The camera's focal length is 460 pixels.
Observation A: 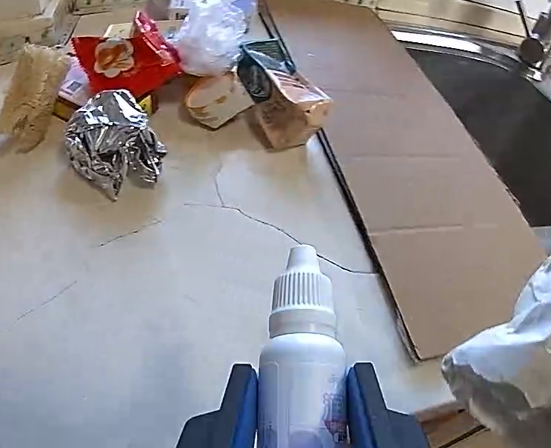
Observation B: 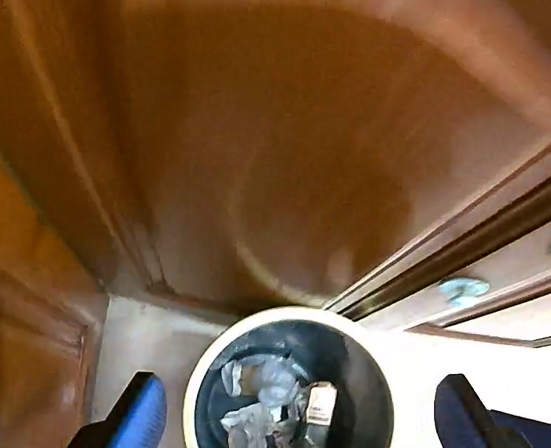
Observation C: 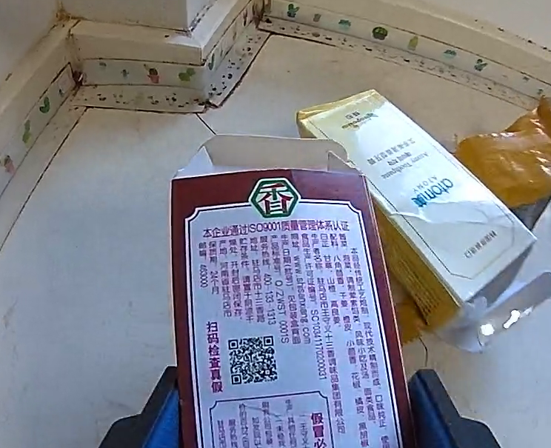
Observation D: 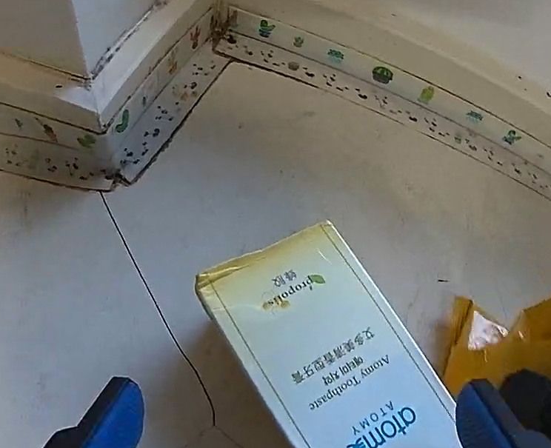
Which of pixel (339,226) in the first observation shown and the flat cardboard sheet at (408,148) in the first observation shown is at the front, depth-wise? Pixel (339,226) in the first observation shown is nearer.
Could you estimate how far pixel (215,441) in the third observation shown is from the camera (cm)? Its depth is about 9.7 centimeters.
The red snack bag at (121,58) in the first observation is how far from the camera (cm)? The red snack bag at (121,58) in the first observation sits about 34.7 centimeters away.
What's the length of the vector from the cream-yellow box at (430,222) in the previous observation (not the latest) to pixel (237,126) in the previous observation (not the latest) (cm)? roughly 12.8 centimeters
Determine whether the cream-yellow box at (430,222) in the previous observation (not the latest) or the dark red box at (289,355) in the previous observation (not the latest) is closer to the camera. That would be the dark red box.
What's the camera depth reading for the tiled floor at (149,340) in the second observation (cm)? 65.1 centimeters from the camera.
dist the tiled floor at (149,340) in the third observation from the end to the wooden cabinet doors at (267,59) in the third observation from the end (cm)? Straight line: 57.2 centimeters.
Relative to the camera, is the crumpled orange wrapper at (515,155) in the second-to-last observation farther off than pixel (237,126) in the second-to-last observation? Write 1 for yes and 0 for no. 0
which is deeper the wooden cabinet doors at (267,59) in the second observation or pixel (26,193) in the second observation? Pixel (26,193) in the second observation is further.
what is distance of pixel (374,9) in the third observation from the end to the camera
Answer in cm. It's 13.1 centimeters away.
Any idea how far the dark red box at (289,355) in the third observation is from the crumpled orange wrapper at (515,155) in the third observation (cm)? Estimated: 17.1 centimeters.
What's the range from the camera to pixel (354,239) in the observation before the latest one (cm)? The depth is 12.2 centimeters.
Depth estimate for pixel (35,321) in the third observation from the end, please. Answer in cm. 36.4 centimeters.
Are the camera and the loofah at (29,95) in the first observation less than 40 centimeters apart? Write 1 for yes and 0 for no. 1
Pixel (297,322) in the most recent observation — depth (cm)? Approximately 13.5 centimeters.
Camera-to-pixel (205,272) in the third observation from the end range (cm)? 47.4 centimeters or so.
